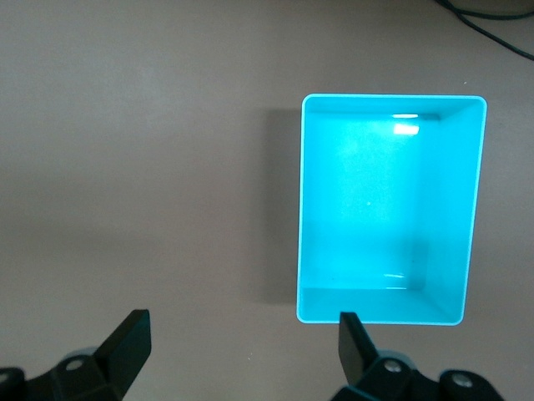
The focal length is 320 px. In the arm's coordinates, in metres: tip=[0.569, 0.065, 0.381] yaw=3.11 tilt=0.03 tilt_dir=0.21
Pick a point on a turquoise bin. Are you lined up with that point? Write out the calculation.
Turquoise bin: at (390, 162)
Spot straight below the gripper: (267, 208)
Gap right in the image ~ 0.202 m
Gap up in the image ~ 0.075 m
Image right, in the arm's axes = (cos(yaw), sin(yaw)) = (cos(3.11), sin(3.11)) = (-1.000, 0.032)
Image up, in the arm's axes = (-sin(yaw), cos(yaw)) = (-0.032, -1.000)
Move = gap right * image right + gap up * image up = 0.202 * (-1.000, 0.032) + 0.075 * (-0.032, -1.000) = (-0.204, -0.069) m
Goal = tip + move = (0.569, 0.065) + (-0.204, -0.069) = (0.365, -0.004) m
Distance to move = sqrt((-0.204)**2 + (-0.069)**2) = 0.215 m
Lined up (within 0.02 m)? 0.215 >= 0.02, so no
